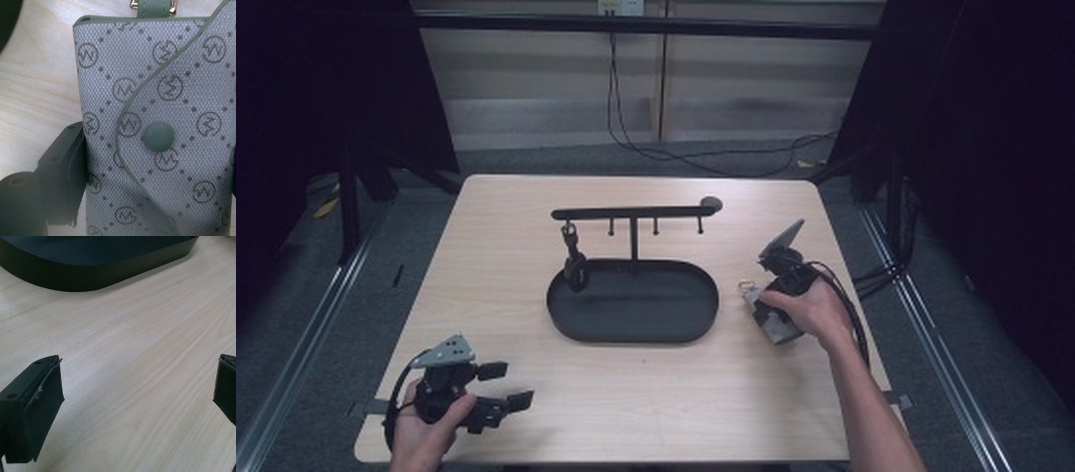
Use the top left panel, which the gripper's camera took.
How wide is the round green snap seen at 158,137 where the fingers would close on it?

0.010 m.

